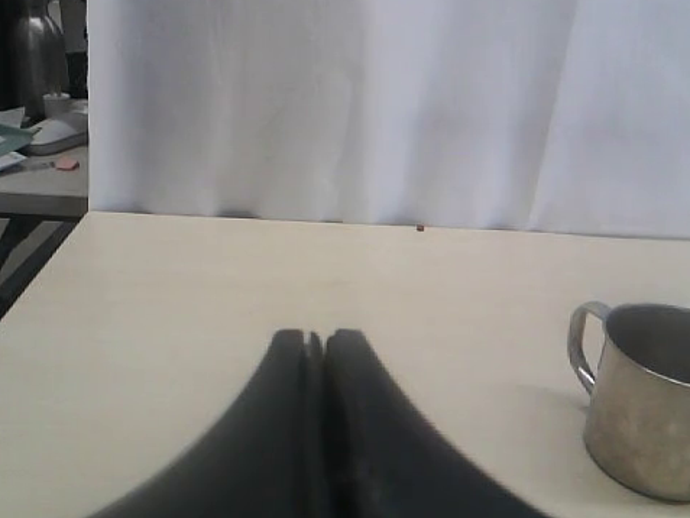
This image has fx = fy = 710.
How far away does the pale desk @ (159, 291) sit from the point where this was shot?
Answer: Its depth is about 57.7cm.
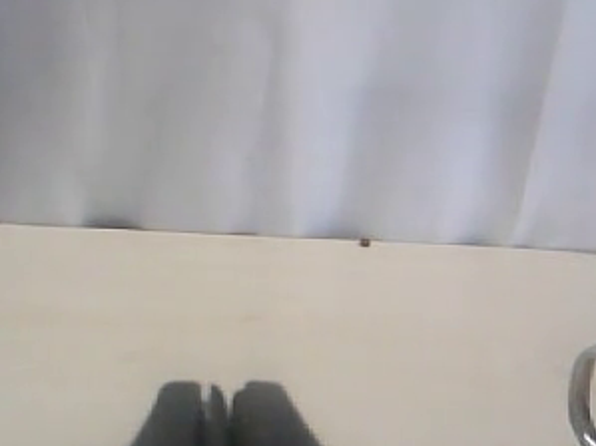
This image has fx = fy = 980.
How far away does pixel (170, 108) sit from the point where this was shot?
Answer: Its depth is about 66.1cm.
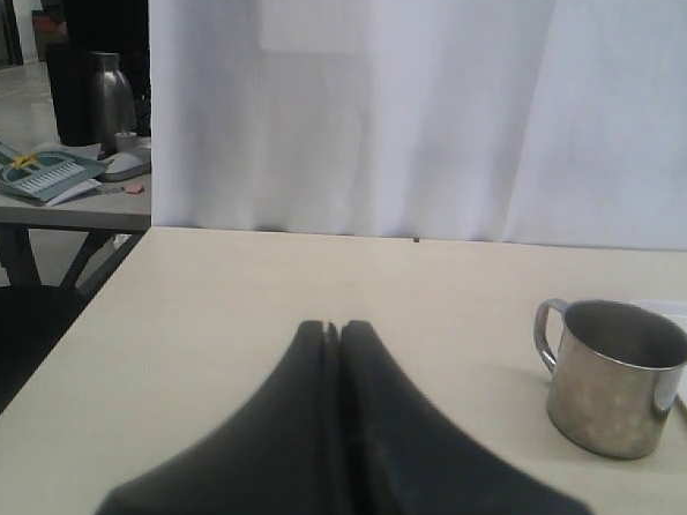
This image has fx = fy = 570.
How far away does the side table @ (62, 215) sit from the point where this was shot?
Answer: Its depth is about 79.2cm.
